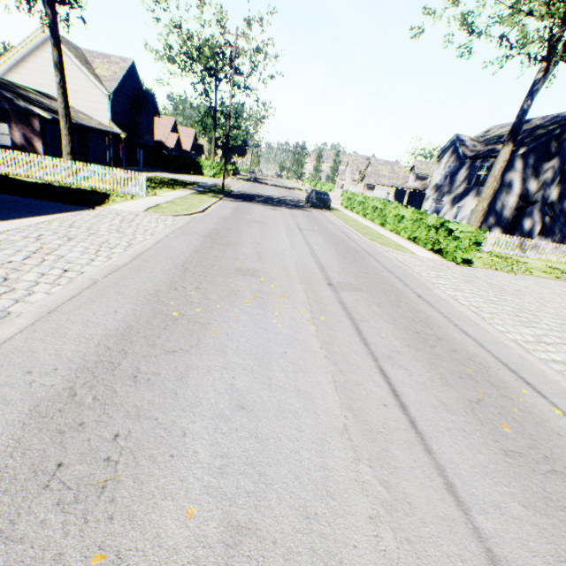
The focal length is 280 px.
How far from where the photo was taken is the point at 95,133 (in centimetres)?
2705

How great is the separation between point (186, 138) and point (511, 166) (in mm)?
57370

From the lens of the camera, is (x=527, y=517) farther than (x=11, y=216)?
No

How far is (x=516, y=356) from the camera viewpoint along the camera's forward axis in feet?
18.9

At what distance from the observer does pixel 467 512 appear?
106 inches

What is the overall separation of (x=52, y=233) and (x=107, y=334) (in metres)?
5.62

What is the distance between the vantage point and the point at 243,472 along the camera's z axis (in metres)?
2.67

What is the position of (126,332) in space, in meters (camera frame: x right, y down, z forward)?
(-2.40, 0.76, 4.33)

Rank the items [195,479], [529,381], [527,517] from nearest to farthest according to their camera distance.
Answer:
[195,479] → [527,517] → [529,381]

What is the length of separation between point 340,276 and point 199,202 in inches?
463

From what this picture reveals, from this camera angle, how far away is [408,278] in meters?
9.81

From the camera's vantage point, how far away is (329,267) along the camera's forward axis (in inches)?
372

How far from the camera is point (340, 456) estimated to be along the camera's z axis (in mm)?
3002

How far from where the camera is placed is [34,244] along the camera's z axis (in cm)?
688

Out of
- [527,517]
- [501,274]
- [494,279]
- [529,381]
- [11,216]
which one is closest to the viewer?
[527,517]

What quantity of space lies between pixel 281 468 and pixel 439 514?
1.51 m

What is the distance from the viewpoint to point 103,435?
2773 millimetres

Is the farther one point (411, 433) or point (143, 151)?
point (143, 151)

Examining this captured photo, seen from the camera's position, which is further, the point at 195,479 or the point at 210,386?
the point at 210,386

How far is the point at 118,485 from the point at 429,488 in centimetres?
292

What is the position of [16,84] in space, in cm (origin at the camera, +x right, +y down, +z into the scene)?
(-2201, -1639, 2336)

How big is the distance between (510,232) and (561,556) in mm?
30010

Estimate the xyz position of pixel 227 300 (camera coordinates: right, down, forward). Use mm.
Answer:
(-1160, 362, 5938)
